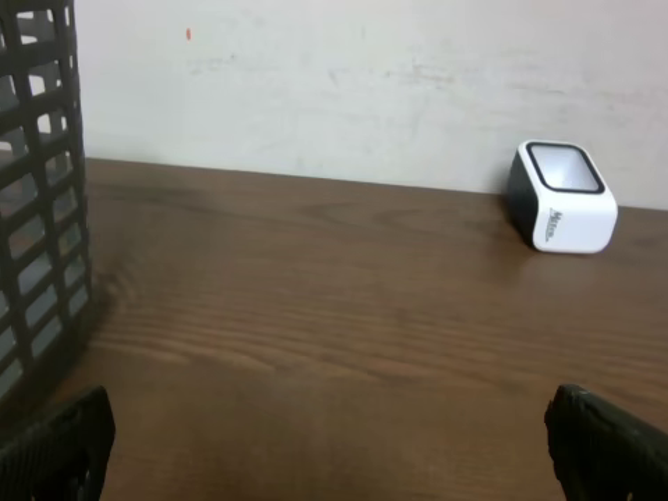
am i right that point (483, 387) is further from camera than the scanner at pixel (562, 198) No.
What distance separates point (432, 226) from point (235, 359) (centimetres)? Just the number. 29.4
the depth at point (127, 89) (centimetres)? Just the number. 56.6
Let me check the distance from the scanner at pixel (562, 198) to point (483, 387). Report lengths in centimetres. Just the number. 24.9
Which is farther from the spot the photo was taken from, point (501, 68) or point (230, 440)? point (501, 68)
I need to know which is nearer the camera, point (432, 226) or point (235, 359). point (235, 359)
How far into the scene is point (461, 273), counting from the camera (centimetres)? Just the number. 44.8
